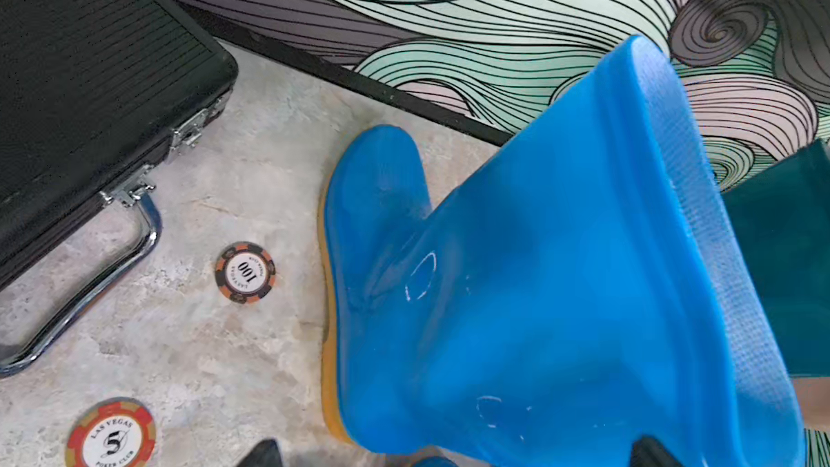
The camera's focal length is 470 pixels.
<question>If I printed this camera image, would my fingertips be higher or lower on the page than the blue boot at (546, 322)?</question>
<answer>The fingertips are lower in the camera image.</answer>
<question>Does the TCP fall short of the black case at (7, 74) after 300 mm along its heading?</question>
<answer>no</answer>
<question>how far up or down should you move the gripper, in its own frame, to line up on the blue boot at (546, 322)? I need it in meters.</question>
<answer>In the gripper's own frame, the vertical correction needed to align with the blue boot at (546, 322) is 0.040 m down.</answer>
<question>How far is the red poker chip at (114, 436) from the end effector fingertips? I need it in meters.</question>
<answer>It's 0.257 m.</answer>
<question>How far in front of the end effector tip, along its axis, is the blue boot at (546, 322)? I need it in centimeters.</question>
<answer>8.1 cm or so.</answer>
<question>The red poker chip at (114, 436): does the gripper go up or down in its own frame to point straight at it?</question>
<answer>It's down in the gripper's frame.</answer>
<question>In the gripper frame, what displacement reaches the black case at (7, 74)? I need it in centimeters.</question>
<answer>Go 23.0 cm left, 3.0 cm up and 17.5 cm forward.</answer>
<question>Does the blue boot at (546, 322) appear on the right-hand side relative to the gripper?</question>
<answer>yes</answer>
